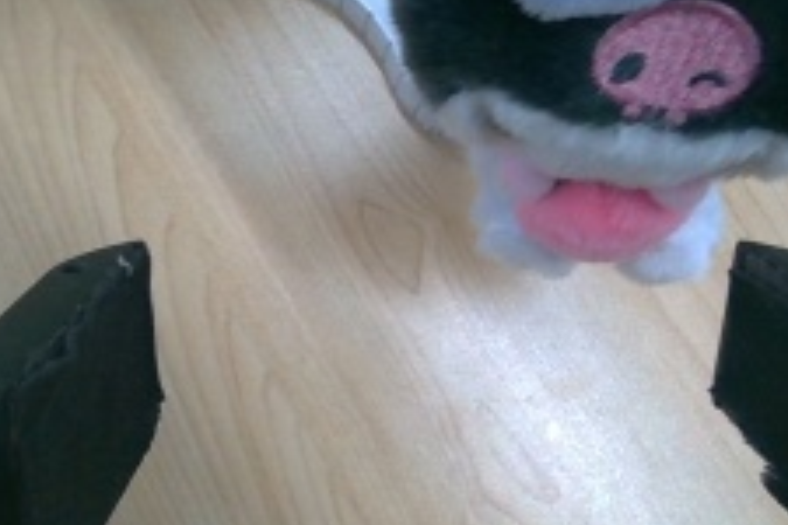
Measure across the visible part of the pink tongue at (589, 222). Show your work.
Physical size: about 2.8 cm
Endpoints: (520, 222), (681, 222)
Size in pixels = 681 - 520 = 161 px
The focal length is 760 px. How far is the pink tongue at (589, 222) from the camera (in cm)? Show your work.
Distance from the camera = focal length * physical size / size in pixels = 760 * 2.8 / 161 = 13.2 cm
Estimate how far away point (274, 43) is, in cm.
23.1
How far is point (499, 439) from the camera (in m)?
0.224
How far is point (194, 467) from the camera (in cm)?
21.5
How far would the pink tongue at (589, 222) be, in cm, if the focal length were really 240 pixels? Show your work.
Distance from the camera = focal length * physical size / size in pixels = 240 * 2.8 / 161 = 4.2 cm
